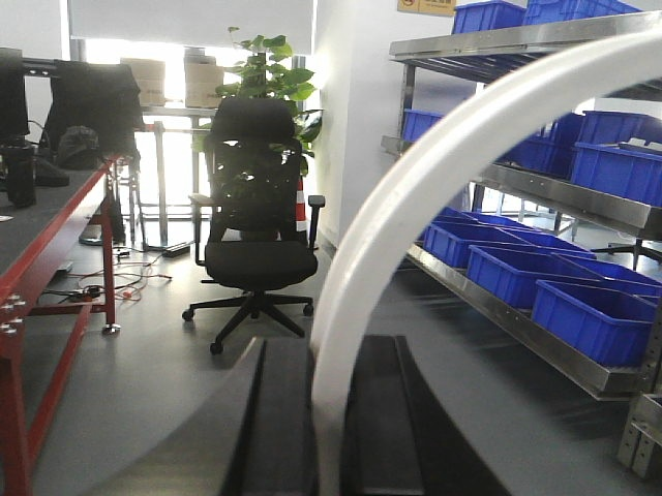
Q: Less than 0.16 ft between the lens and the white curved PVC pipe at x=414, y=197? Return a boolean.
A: false
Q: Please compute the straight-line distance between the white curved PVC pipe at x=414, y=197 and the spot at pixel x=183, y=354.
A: The spot at pixel x=183, y=354 lies at a distance from the white curved PVC pipe at x=414, y=197 of about 7.5 ft.
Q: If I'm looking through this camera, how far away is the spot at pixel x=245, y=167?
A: The camera is separated from the spot at pixel x=245, y=167 by 8.3 ft.
